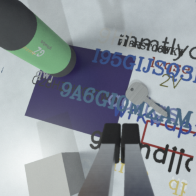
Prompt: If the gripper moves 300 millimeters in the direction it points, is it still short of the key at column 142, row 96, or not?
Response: No.

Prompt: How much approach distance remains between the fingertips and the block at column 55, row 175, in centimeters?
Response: 5.9 centimeters.

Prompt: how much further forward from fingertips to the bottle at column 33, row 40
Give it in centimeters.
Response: 8.8 centimeters.

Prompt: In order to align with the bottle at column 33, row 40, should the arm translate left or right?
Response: Left.

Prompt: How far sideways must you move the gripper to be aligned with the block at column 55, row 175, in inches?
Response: 2.6 inches left.

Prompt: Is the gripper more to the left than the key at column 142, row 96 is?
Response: Yes.

